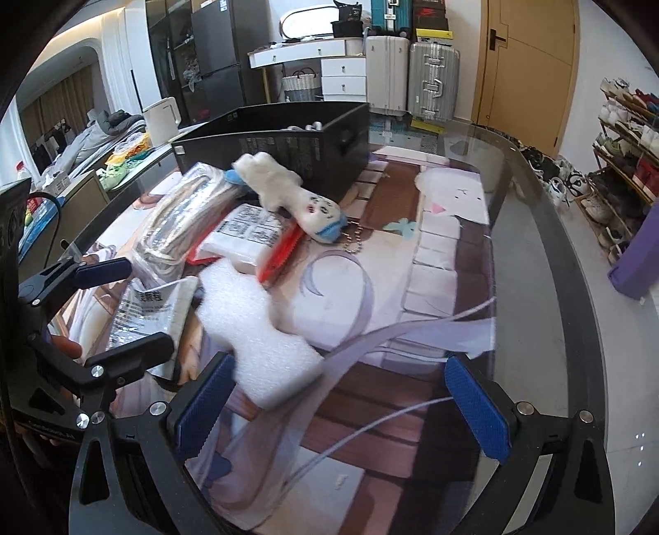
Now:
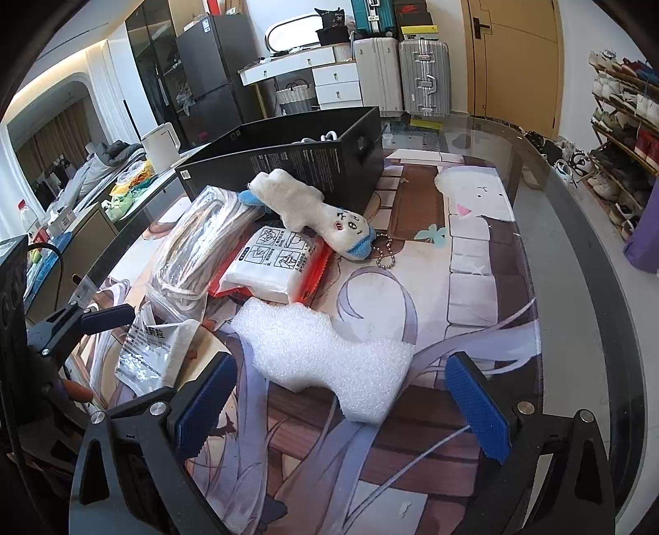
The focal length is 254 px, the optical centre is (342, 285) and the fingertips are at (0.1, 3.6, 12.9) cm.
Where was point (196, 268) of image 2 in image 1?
[178, 235]
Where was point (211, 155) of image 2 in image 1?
[207, 133]
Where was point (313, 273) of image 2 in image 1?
[282, 250]
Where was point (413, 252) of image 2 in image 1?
[380, 241]
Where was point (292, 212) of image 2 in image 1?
[269, 193]
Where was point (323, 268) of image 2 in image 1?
[292, 247]
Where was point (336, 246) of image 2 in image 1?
[306, 227]
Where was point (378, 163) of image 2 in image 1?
[362, 157]
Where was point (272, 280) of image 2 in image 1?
[243, 252]
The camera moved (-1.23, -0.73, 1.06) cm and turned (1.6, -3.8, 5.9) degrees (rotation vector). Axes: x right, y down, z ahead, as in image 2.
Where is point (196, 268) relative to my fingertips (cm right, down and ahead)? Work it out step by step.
Same point in image 1: (178, 235)
Lens distortion: too large to triangulate
Estimated depth ≈ 14.6 cm
Right of the camera ≈ -9.5 cm
Down from the camera ≈ -1.1 cm
Offset = (right, down, depth) − fingertips = (-9.5, -1.1, 14.6) − (0.1, 3.6, 12.9) = (-9.6, -4.7, 1.7) cm
If I closed now, would that point be between the fingertips? no
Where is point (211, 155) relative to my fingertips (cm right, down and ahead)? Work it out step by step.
Same point in image 1: (207, 133)
Lens distortion: too large to triangulate
Estimated depth ≈ 22.6 cm
Right of the camera ≈ -14.4 cm
Down from the camera ≈ -14.4 cm
Offset = (right, down, depth) − fingertips = (-14.4, -14.4, 22.6) − (0.1, 3.6, 12.9) = (-14.5, -18.0, 9.7) cm
If I closed now, would that point be between the fingertips? no
